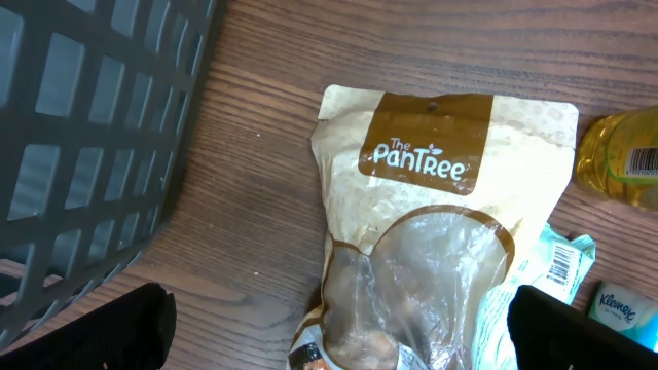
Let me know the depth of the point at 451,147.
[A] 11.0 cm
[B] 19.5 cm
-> [B] 19.5 cm
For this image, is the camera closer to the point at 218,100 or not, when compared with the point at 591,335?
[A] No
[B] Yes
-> [A] No
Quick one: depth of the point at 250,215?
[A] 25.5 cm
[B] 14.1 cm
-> [A] 25.5 cm
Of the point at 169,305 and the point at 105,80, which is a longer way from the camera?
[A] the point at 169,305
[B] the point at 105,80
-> [B] the point at 105,80
